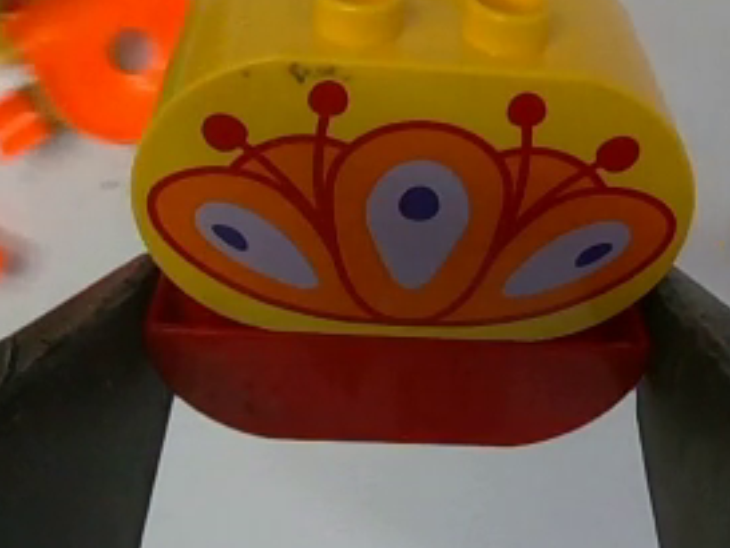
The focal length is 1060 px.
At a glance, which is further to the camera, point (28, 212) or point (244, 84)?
point (28, 212)

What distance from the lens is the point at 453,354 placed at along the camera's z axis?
0.13m

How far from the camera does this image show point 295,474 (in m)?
0.34

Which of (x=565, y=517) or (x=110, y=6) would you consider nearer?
(x=110, y=6)

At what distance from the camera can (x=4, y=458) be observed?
3.71 inches

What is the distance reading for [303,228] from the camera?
0.388ft

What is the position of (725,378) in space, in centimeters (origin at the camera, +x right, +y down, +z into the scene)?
(3.3, 0.9, 9.6)

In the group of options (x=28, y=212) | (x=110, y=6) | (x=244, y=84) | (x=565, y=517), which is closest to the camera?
(x=244, y=84)

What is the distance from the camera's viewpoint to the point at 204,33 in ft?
0.37

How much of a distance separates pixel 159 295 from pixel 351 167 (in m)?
0.04

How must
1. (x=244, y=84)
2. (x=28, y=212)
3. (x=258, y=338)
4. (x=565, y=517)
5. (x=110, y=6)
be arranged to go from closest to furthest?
(x=244, y=84) → (x=258, y=338) → (x=110, y=6) → (x=28, y=212) → (x=565, y=517)

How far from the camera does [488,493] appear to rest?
0.35 meters

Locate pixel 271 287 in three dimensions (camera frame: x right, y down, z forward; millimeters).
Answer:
(-11, 1, 125)

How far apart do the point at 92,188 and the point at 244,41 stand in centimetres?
21.7

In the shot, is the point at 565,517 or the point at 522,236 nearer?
the point at 522,236

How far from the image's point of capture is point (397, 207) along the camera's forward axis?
0.12m

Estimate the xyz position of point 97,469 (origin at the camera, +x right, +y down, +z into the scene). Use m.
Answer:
(-0.028, 0.021, 0.118)

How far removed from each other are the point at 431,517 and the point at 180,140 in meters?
0.26

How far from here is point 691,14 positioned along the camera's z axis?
0.997 feet

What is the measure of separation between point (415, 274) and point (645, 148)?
30mm

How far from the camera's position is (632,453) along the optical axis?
1.136ft

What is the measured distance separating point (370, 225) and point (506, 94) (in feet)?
0.07

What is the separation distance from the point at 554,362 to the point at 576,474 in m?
0.23
